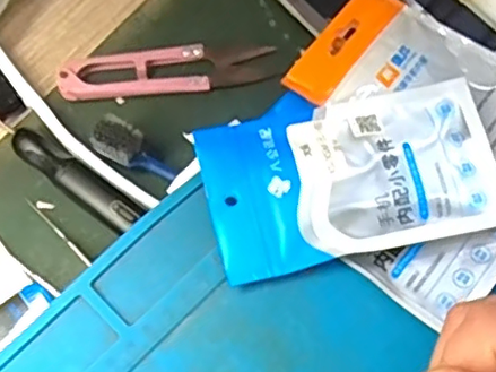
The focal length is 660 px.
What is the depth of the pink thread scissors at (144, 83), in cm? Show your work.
Opposite edges: (56, 82), (284, 62)
True size across the view: about 10.6 cm
Apparent size = sqrt((284 - 56)^2 + (82 - 62)^2) = 229 px
Distance from the camera = focal length * true size / apparent size = 660 * 10.6 / 229 = 30.6 cm
